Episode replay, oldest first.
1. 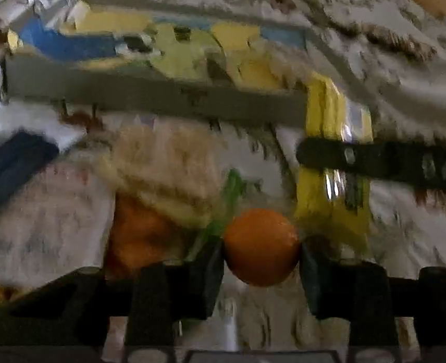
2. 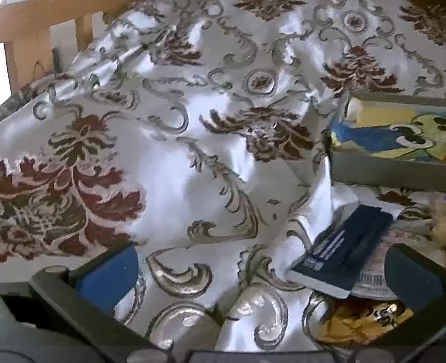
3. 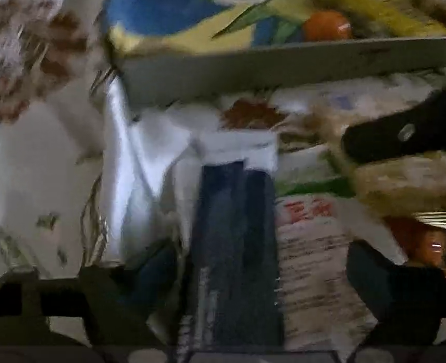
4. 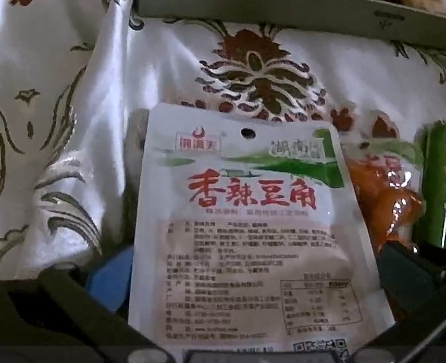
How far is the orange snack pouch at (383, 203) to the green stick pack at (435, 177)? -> 63 mm.
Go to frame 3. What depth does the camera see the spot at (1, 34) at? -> 246 mm.
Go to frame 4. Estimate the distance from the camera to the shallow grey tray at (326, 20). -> 234 mm.
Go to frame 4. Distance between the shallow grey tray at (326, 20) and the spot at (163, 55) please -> 110 mm.
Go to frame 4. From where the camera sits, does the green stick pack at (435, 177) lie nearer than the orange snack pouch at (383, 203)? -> No.
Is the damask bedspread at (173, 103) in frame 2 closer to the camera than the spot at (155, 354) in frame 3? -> No.
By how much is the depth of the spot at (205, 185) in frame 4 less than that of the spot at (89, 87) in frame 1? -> 140 mm.
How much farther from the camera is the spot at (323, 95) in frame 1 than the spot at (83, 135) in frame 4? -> 70 mm.
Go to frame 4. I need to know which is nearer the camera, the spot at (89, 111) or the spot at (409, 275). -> The spot at (409, 275).
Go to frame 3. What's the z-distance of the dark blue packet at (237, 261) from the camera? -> 158 mm.
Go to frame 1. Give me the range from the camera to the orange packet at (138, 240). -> 200 mm.
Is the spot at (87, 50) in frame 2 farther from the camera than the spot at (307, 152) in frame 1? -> Yes.
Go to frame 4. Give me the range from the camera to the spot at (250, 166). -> 171 mm.
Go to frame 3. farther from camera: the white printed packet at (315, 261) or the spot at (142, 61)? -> The spot at (142, 61).
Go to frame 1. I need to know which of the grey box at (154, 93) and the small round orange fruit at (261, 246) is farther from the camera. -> The grey box.
